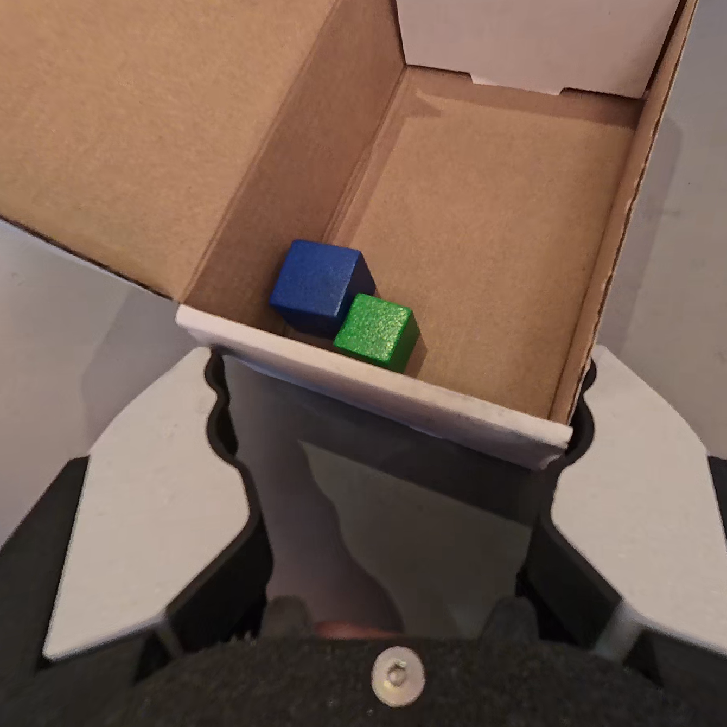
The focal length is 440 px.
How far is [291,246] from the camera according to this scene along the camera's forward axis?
0.502ft

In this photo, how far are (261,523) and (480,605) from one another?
89mm

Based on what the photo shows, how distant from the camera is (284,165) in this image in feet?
0.479

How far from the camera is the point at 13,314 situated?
0.214 metres

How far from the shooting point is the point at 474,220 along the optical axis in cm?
16.6

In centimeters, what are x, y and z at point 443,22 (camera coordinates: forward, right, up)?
(17.0, 3.3, 13.2)

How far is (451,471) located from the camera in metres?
0.142

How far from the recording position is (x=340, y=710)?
4.6 cm

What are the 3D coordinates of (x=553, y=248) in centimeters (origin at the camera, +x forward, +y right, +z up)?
(15.4, 7.1, 4.2)

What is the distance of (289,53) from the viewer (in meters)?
0.141

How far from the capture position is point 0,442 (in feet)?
0.633

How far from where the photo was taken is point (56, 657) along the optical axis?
0.058 metres

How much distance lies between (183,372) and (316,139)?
0.096m

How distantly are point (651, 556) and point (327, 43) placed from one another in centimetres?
16.9

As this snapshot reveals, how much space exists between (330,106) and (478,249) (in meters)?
0.073

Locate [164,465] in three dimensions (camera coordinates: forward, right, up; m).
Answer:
(0.085, -0.036, -0.019)
